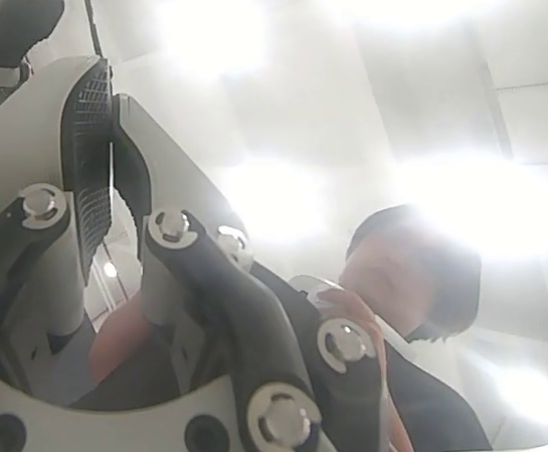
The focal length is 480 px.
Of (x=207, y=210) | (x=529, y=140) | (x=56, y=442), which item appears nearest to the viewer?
(x=56, y=442)

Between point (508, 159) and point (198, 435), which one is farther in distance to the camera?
point (508, 159)

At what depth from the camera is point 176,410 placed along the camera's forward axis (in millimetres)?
71

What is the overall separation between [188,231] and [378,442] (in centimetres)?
4.2

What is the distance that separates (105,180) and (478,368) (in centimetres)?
644.7

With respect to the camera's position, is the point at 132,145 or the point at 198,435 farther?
the point at 132,145

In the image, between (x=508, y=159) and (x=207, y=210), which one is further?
(x=508, y=159)

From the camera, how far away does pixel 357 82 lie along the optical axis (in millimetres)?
5658

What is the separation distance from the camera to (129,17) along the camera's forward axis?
667.1 centimetres

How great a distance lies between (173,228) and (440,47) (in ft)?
18.402

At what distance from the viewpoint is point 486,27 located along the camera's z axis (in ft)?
16.154

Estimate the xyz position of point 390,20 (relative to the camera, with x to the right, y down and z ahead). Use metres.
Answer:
(1.233, -2.087, 5.191)

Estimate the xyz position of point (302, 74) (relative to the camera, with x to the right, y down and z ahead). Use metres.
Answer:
(0.384, -1.767, 5.906)

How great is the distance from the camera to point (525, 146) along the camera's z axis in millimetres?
5412

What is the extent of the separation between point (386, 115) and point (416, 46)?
0.833 m

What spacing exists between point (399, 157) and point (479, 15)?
169.8 cm

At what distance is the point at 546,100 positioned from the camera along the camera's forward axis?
509.6 cm

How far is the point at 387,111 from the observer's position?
18.883ft

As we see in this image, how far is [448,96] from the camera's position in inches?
212.28

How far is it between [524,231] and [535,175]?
59.2 cm

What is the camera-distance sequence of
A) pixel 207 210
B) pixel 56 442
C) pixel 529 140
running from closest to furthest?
pixel 56 442, pixel 207 210, pixel 529 140

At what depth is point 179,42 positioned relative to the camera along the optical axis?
6.442 metres

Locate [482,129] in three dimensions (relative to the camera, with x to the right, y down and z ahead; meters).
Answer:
(2.022, -0.978, 5.451)
